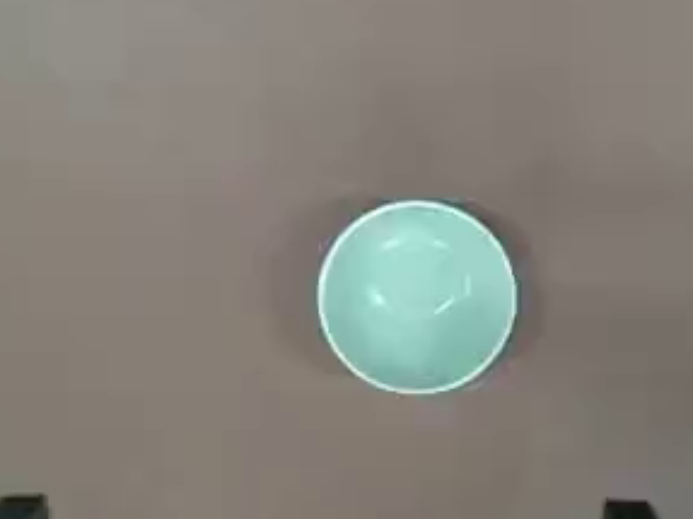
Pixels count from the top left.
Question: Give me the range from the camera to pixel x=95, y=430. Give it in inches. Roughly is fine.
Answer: 26 in from the camera.

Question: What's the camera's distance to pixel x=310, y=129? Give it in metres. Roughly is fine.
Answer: It's about 0.61 m away.

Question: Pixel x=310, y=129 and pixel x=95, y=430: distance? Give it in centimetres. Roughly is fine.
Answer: ~26 cm

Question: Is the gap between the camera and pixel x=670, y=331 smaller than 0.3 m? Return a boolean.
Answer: false

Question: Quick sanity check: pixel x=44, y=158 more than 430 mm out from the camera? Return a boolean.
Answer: true

